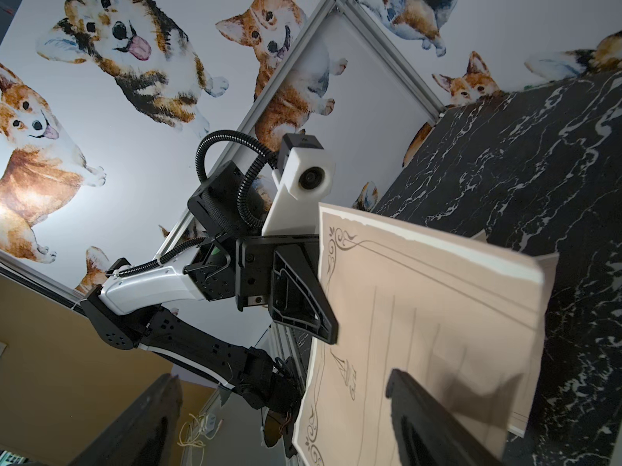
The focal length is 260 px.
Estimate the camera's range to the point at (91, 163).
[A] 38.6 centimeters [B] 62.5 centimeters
[B]
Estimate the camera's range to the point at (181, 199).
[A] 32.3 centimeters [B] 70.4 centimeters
[B]
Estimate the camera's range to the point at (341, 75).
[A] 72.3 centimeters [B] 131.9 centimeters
[A]
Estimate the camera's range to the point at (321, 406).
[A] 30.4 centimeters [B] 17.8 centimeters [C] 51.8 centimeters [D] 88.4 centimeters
[B]
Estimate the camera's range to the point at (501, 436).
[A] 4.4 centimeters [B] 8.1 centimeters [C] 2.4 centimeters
[B]
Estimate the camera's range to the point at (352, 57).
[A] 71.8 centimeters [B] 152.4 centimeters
[A]
